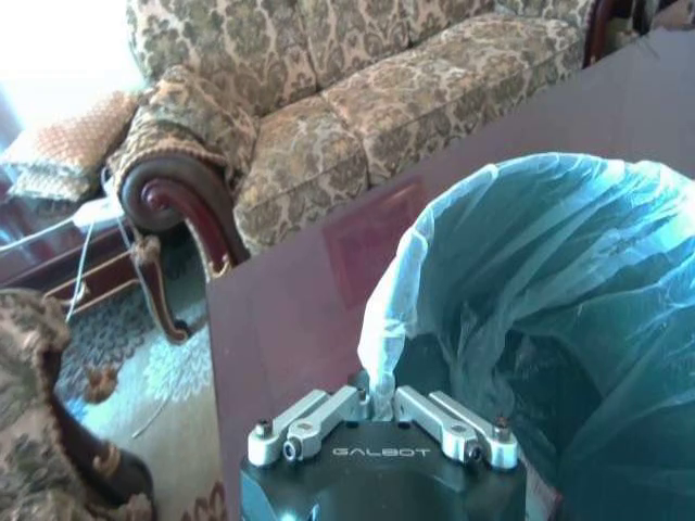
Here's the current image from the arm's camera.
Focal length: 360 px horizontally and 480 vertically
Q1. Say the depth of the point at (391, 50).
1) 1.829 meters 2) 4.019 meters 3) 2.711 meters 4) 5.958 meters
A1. 1

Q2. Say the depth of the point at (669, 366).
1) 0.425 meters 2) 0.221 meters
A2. 2

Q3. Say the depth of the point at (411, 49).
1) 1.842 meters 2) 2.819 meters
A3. 1

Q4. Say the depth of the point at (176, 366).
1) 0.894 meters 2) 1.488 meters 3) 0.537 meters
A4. 2

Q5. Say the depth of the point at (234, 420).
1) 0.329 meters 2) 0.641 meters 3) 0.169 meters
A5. 2

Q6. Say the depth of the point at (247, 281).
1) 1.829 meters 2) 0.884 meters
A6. 2

